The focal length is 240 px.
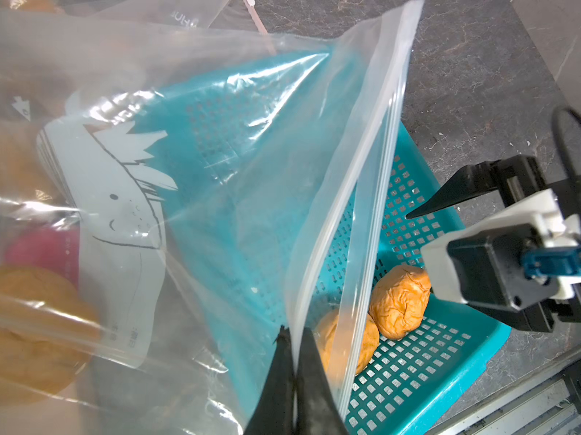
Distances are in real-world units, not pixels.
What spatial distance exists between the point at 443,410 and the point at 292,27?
53.3 centimetres

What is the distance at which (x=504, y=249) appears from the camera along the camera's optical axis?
0.379 feet

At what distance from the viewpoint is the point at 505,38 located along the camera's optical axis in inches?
21.26

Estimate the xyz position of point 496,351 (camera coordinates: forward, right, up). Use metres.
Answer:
(0.246, 0.210, -0.127)

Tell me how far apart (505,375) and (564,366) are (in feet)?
0.36

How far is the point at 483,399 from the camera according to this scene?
12.71 inches

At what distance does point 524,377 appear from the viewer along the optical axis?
1.128 feet

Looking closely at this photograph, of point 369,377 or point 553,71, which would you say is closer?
point 369,377

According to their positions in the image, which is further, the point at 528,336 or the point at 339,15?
the point at 339,15

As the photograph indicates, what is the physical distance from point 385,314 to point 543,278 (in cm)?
18.5

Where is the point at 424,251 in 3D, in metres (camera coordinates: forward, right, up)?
(0.139, 0.077, -0.018)

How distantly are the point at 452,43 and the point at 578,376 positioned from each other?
58.6 centimetres

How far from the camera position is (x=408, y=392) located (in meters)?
0.24

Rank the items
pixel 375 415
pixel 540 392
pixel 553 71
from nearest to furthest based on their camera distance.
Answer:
pixel 375 415 < pixel 540 392 < pixel 553 71

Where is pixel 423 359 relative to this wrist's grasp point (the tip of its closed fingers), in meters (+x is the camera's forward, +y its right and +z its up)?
(0.162, 0.138, -0.093)

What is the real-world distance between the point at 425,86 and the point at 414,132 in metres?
0.11

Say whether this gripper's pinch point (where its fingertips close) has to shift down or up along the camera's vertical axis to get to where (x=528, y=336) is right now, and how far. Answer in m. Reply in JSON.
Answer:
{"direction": "down", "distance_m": 0.119}

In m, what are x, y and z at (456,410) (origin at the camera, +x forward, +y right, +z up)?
(0.311, 0.211, -0.228)

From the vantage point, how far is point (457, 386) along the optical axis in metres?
0.23

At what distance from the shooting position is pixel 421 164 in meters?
0.29

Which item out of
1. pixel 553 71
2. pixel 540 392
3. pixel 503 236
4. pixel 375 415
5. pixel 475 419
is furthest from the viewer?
pixel 553 71

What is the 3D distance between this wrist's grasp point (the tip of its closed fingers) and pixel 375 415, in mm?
205

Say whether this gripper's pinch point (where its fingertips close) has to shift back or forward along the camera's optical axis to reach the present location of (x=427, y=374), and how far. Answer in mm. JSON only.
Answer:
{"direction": "forward", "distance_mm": 149}

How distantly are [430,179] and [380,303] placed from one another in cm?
15.1

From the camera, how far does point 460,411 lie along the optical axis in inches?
12.27

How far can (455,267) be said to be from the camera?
0.13 metres

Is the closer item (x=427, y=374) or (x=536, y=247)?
(x=536, y=247)
